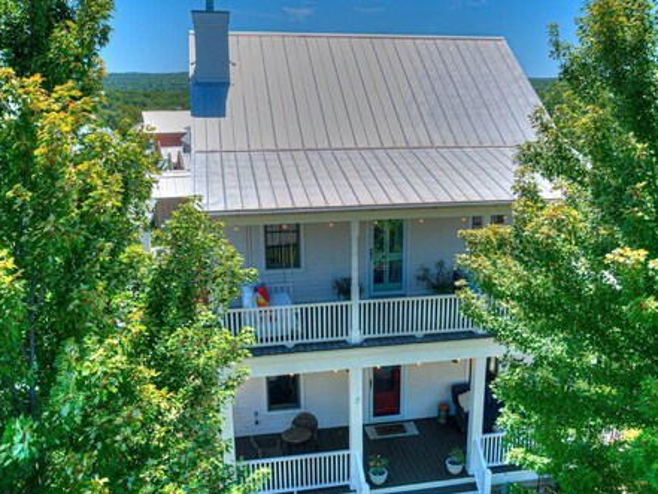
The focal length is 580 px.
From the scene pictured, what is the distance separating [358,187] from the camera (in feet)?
40.4

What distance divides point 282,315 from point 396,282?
369cm

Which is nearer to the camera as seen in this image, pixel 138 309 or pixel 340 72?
pixel 138 309

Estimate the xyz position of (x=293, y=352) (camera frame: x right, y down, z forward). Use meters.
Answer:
(-0.73, 2.19, 11.96)

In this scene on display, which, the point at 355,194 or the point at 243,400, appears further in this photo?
the point at 243,400

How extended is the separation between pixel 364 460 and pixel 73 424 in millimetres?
10420

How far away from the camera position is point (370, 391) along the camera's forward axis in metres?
15.7

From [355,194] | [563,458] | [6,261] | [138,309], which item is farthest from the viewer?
[355,194]

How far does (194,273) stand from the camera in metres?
6.90

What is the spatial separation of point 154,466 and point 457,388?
11620 mm

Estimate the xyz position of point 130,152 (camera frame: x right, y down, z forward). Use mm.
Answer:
(-1943, -915, 5951)

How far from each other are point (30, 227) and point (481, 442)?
11.0m

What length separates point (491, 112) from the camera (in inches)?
673

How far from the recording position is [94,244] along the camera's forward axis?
17.8ft

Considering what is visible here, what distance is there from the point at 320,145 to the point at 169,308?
936 cm

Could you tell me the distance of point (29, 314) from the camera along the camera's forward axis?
16.3 feet

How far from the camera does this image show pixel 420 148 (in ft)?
51.3

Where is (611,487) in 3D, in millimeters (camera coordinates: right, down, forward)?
(3603, 3065, 7045)

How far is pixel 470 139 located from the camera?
16.1 metres

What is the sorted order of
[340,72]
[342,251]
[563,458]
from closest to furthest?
[563,458], [342,251], [340,72]

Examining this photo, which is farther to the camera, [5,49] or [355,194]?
[355,194]

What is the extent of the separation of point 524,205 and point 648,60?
2791 millimetres

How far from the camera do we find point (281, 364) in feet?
39.6
